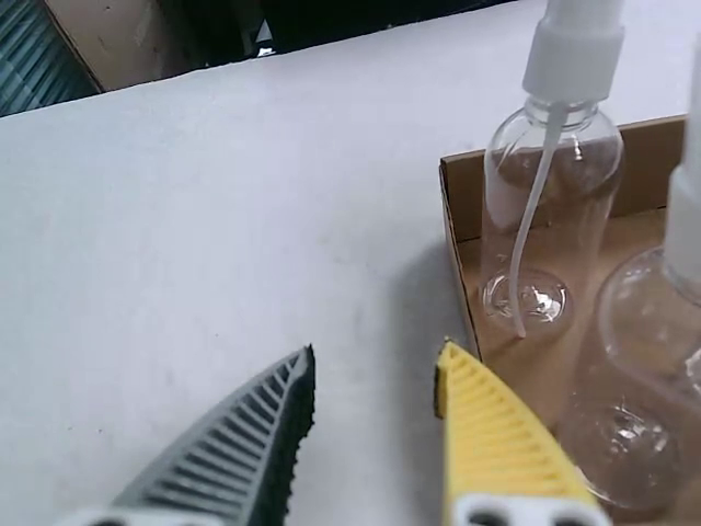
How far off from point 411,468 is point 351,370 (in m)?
0.06

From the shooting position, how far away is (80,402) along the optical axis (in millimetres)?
303

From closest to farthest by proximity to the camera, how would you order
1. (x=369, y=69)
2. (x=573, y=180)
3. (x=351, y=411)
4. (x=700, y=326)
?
(x=700, y=326)
(x=573, y=180)
(x=351, y=411)
(x=369, y=69)

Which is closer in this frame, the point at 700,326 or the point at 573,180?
the point at 700,326

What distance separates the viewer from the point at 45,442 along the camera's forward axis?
0.29 m

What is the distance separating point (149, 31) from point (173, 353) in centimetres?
155.6

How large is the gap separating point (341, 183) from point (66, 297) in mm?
221

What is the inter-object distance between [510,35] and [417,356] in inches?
13.83

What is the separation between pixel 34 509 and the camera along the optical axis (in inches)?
10.41

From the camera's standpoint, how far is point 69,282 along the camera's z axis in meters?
0.38

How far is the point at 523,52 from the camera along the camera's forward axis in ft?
1.48

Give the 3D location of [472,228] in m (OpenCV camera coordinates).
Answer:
(0.077, -0.024, 0.314)

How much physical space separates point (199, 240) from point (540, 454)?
0.33 metres

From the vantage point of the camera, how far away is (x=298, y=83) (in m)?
0.50

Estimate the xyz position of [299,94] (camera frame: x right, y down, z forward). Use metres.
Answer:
(-0.050, -0.166, 0.482)

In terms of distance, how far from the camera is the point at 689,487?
20.7 centimetres

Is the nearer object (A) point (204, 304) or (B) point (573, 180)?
(B) point (573, 180)

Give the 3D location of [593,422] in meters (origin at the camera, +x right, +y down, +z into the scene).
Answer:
(0.110, 0.071, 0.225)

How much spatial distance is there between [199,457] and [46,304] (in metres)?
0.34

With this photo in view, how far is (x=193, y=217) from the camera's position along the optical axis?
395mm

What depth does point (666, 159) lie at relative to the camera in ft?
0.92

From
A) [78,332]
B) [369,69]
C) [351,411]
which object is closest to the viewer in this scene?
[351,411]

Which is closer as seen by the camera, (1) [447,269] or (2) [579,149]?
(2) [579,149]
